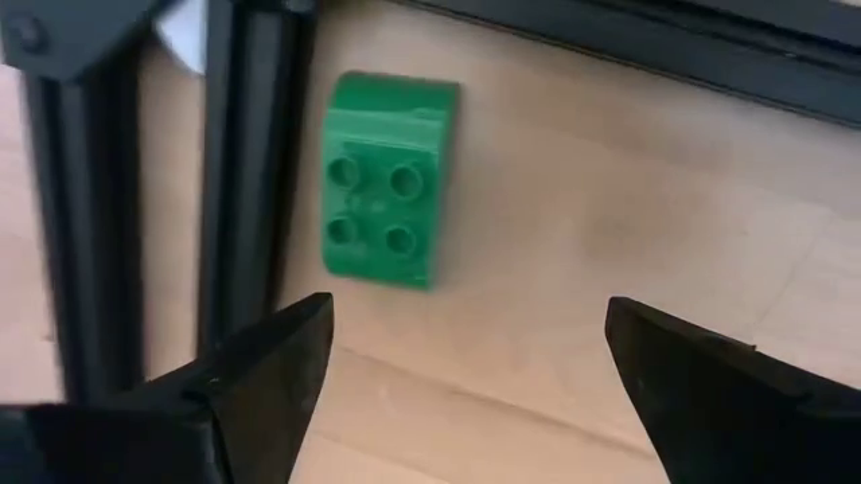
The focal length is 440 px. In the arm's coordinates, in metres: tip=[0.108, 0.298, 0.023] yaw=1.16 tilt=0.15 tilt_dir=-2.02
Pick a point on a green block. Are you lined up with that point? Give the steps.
Green block: pixel (388, 180)
Where the gripper would land: (481, 271)
Offset right in the picture ≈ -0.024 m
Offset up in the picture ≈ 0.033 m
Picture right, in the arm's axes = (cos(yaw), sin(yaw)) = (cos(1.16), sin(1.16)) = (0.399, 0.917)
Picture up, in the arm's axes = (-sin(yaw), cos(yaw)) = (-0.917, 0.399)
Move = offset right * picture right + offset up * picture up = -0.024 * (0.399, 0.917) + 0.033 * (-0.917, 0.399) = (-0.040, -0.009) m
Target = tip + move = (0.108, 0.298) + (-0.040, -0.009) = (0.068, 0.289) m
Length of the move = sqrt((-0.040)^2 + (-0.009)^2) = 0.041 m
Lined up (within 0.02 m)? 0.041 >= 0.02, so no
